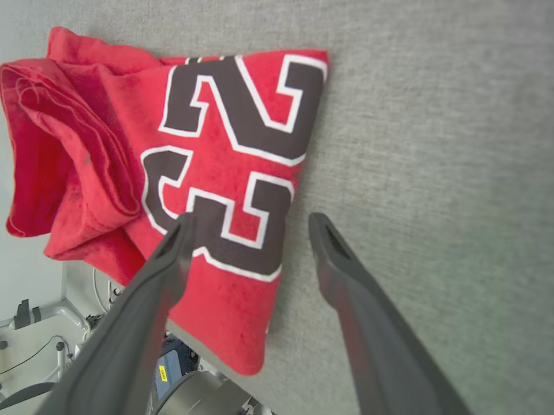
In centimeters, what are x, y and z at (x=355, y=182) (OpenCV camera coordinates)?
(3.1, -1.0, 11.7)

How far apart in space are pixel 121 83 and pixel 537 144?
0.176m

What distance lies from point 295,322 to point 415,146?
0.317 feet

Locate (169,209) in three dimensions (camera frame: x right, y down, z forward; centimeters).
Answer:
(-4.8, 0.1, 12.3)

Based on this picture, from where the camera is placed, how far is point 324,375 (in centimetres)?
14.1

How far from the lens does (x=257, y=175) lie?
0.366 feet

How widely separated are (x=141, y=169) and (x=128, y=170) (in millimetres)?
12

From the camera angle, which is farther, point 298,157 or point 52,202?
point 52,202

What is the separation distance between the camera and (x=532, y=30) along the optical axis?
86 mm

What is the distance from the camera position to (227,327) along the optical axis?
12.9 cm

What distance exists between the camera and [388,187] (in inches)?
4.39

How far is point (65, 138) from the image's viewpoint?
0.135 m

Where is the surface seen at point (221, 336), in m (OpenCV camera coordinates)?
(-0.027, 0.062, 0.133)

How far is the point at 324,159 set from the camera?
12.2cm

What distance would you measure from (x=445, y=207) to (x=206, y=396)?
0.422 m

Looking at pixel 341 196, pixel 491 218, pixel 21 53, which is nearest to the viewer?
pixel 491 218

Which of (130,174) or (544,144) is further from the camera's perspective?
(130,174)

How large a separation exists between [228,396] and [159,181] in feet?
1.289

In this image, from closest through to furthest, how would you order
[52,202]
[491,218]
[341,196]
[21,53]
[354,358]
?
[354,358], [491,218], [341,196], [52,202], [21,53]

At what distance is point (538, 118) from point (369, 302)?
0.076 meters

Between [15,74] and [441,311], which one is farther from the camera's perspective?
[15,74]

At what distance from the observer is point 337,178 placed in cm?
12.0

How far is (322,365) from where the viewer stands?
14.0cm
